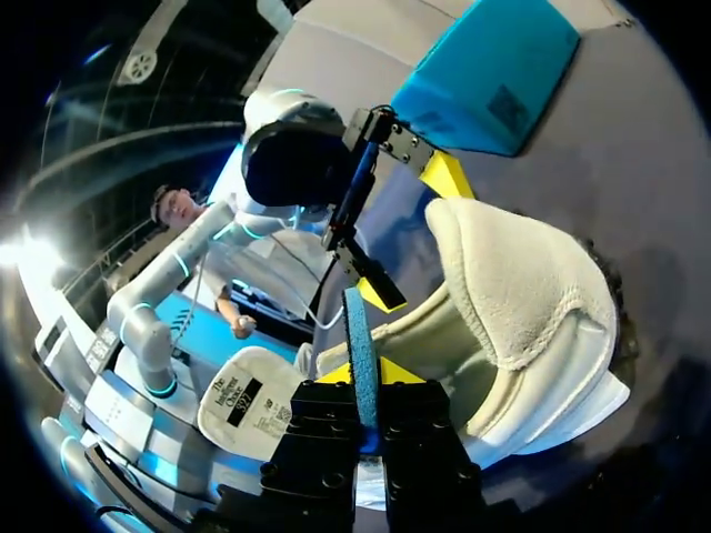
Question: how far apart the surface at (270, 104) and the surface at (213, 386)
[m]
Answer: 0.288 m

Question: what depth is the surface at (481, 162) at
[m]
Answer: 0.264 m

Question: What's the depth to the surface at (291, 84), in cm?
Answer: 121.7 cm

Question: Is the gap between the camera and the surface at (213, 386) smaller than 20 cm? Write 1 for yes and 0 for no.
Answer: 1

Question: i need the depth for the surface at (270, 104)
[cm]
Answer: 20.6 cm

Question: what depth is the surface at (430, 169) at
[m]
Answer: 0.117 m

